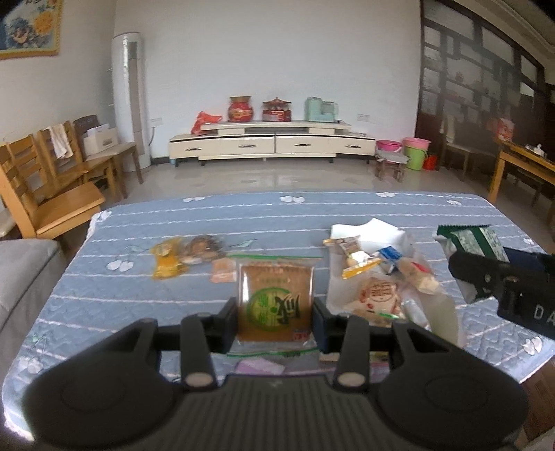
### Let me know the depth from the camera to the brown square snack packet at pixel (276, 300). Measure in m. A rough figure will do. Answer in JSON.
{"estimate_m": 0.12}

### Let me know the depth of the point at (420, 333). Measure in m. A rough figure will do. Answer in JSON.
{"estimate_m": 0.08}

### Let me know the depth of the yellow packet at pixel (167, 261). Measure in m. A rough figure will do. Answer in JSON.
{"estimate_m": 0.39}

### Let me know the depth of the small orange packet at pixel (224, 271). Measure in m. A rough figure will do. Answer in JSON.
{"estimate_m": 0.39}

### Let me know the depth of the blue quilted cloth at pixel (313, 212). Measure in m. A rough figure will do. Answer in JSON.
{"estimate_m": 0.59}

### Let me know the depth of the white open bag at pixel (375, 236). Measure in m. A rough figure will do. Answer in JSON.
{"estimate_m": 0.48}

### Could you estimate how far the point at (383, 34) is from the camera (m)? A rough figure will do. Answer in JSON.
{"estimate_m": 1.96}

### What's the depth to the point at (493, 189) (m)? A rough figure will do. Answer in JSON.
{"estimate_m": 1.60}

